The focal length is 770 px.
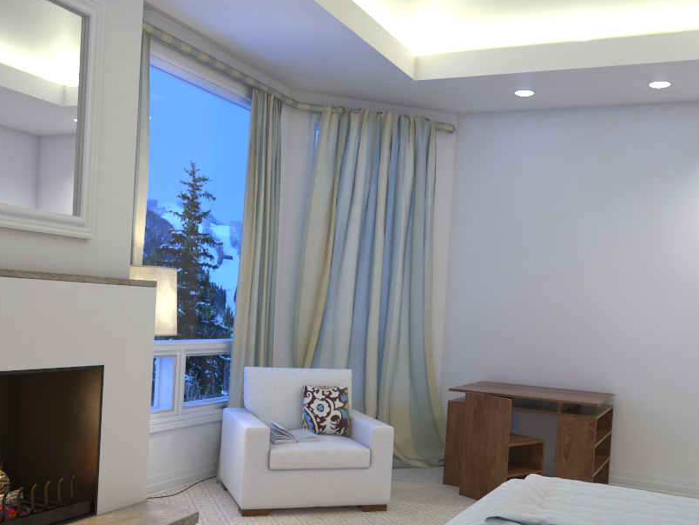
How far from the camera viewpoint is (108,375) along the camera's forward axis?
312cm

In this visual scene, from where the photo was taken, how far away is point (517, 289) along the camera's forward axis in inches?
210

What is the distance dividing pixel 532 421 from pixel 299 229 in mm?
2082

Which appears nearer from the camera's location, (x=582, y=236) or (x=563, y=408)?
(x=563, y=408)

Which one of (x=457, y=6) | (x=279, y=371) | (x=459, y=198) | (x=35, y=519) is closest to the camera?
(x=35, y=519)

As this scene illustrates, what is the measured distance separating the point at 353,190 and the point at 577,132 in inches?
61.4

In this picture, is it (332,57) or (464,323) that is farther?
(464,323)

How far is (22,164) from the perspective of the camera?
2.85 metres

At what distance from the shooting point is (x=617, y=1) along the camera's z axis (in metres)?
4.33

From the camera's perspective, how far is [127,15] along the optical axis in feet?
11.0

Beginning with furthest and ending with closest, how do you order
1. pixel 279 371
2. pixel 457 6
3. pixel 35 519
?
pixel 457 6 → pixel 279 371 → pixel 35 519

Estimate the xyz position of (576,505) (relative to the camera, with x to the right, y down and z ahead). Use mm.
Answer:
(650, 694, 2138)

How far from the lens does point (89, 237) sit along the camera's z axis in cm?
312

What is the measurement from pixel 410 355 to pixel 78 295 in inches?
112

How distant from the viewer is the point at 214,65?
4.40 m

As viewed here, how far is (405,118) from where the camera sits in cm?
542

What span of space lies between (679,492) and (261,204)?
10.5 feet

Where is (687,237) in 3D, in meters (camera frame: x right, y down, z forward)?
(2.16, -0.16, 4.89)

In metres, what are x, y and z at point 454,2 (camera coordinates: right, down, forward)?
(0.62, -1.52, 4.65)

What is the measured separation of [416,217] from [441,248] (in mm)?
343

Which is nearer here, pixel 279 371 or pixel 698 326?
pixel 279 371

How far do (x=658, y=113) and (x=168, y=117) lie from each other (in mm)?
3078

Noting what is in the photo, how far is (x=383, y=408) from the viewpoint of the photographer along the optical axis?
17.2ft
